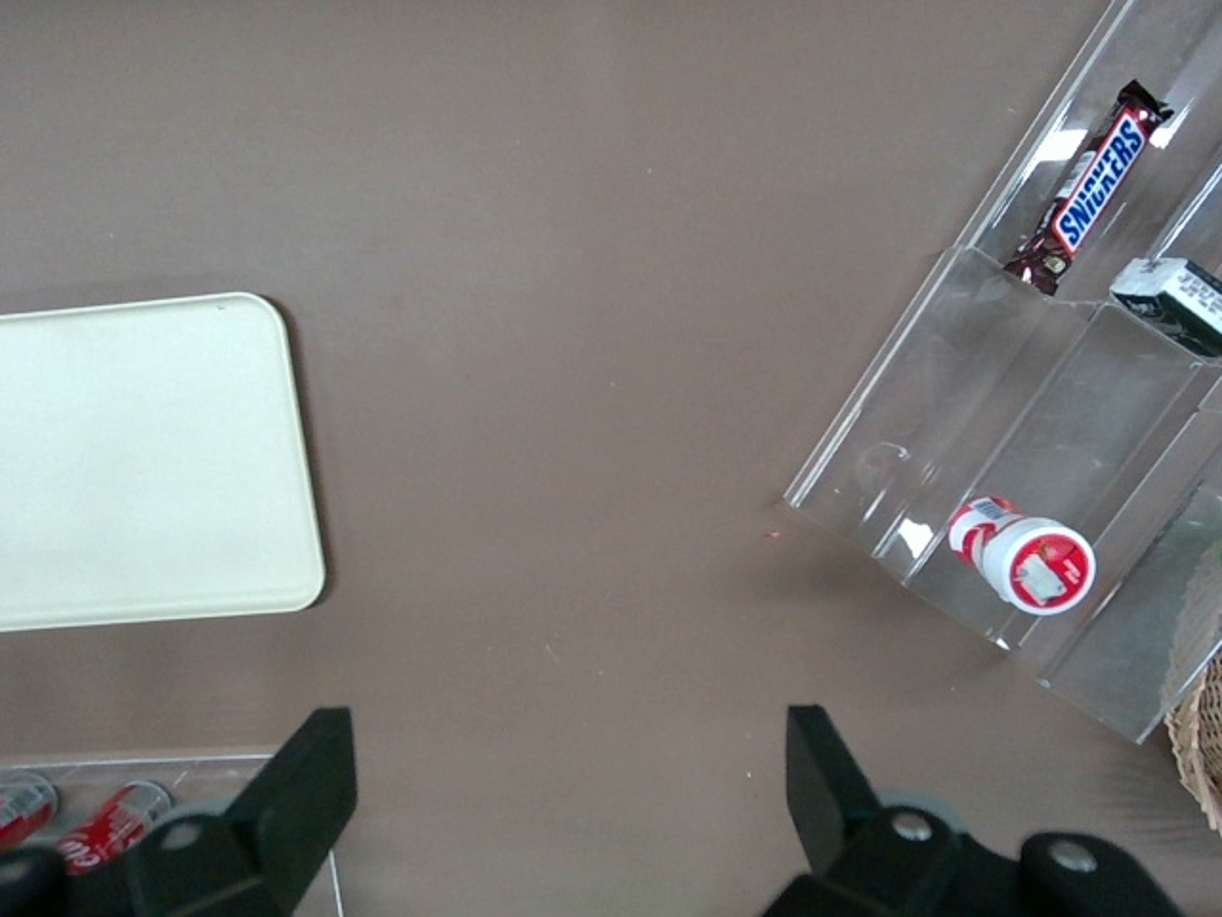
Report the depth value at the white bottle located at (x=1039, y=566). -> 15.4 inches
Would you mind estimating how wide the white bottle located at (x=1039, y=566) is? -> 1.8 inches
